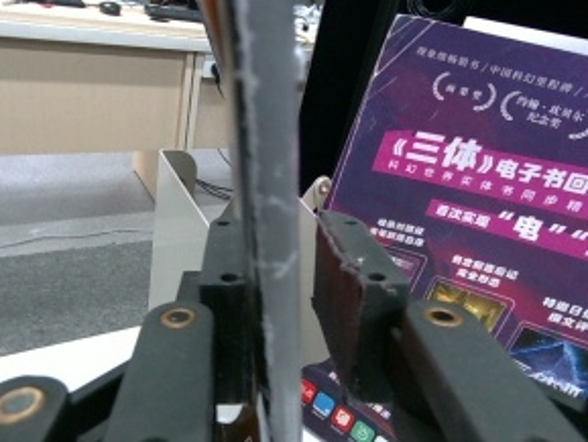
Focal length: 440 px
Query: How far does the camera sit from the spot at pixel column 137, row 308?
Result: approx. 129.4 centimetres
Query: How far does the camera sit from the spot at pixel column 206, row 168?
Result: approx. 208.4 centimetres
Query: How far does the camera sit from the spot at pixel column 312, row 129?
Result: approx. 148.2 centimetres
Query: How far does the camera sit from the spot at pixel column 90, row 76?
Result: approx. 124.4 centimetres
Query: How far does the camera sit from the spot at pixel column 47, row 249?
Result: approx. 142.0 centimetres
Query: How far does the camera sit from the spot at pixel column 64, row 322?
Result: approx. 117.5 centimetres
